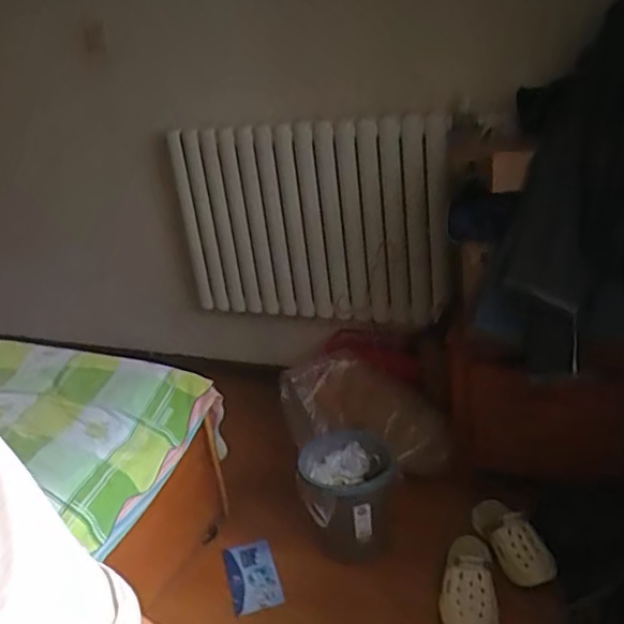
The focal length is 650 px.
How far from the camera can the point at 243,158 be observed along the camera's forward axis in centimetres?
193.4

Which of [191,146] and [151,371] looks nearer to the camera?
[151,371]

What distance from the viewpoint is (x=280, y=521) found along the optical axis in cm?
176.8

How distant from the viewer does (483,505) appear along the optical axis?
172.5 cm

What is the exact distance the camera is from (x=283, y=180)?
192.5cm

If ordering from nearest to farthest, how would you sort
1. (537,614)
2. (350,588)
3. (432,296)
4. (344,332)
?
(537,614) < (350,588) < (432,296) < (344,332)

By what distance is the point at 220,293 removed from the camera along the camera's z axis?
224.4cm

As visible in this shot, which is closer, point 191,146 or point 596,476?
point 596,476

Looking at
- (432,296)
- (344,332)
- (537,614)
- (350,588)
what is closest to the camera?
(537,614)

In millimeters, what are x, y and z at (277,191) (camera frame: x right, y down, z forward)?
(-107, -369, 1982)

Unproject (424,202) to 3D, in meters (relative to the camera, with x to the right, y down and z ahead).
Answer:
(0.296, -0.290, 1.710)

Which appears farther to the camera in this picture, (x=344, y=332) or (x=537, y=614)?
(x=344, y=332)

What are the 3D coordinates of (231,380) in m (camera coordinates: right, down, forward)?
(-0.259, 0.218, 2.069)

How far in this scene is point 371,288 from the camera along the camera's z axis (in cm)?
201.3

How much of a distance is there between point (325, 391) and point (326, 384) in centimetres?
2.7

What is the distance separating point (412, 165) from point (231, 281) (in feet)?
2.603

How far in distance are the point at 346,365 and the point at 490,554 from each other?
0.716 metres

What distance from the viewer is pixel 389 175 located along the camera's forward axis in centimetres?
176.8

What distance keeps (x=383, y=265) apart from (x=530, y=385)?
22.75 inches

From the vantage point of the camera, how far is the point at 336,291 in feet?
6.764

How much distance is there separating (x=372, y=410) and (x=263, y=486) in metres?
0.414

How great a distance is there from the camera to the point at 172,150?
80.26 inches

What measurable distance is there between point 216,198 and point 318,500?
102.6 cm
